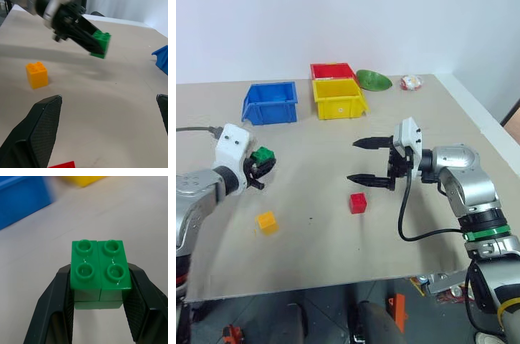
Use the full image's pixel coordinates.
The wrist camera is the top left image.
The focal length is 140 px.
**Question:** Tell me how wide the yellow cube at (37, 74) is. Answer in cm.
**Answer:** 4.0 cm

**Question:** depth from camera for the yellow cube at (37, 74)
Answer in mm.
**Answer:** 255 mm

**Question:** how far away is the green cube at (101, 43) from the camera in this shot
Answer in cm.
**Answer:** 27.0 cm

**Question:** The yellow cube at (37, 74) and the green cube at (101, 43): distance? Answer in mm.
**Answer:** 132 mm

